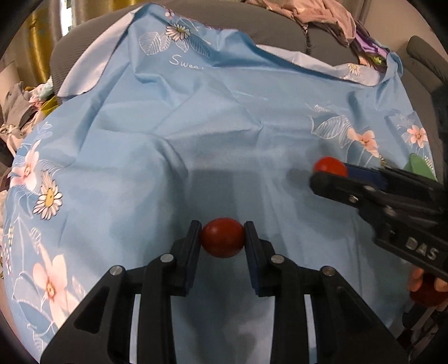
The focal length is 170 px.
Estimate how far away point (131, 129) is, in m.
0.19
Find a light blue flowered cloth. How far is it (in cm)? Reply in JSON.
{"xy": [224, 126], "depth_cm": 17.8}
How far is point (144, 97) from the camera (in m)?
0.24
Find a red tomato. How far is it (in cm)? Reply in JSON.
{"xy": [223, 237], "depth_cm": 10.1}
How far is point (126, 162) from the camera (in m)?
0.14
